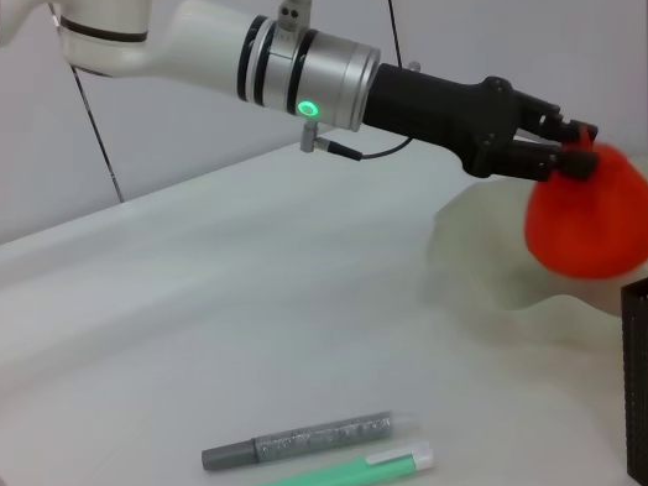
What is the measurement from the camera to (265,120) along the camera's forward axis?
0.954 metres

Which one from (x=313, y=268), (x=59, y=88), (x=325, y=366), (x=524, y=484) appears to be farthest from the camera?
(x=59, y=88)

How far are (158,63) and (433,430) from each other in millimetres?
279

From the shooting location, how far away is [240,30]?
0.459 m

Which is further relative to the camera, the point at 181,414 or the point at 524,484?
the point at 181,414

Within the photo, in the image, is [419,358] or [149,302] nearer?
[419,358]

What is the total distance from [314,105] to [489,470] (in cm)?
23.7

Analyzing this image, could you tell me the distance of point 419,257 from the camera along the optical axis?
0.629m

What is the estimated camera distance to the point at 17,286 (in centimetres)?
74.8

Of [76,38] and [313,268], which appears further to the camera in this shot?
[313,268]

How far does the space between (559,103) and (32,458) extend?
22.83 inches

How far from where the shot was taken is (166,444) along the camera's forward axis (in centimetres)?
47.7

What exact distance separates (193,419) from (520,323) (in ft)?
0.720

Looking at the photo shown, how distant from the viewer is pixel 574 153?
458 mm

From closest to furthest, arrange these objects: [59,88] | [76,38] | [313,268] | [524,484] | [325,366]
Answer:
[524,484], [76,38], [325,366], [313,268], [59,88]

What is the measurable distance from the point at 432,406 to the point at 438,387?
0.70 inches

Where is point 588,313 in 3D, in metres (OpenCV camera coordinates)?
(0.149, 0.040, 0.427)

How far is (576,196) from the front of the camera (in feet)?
1.549

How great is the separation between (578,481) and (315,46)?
285 millimetres

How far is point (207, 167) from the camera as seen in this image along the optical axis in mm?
943

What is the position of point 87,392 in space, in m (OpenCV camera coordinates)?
(-0.172, 0.109, 0.549)

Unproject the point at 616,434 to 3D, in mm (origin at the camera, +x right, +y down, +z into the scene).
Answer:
(157, 103, 408)

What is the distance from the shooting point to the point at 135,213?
86.0 centimetres
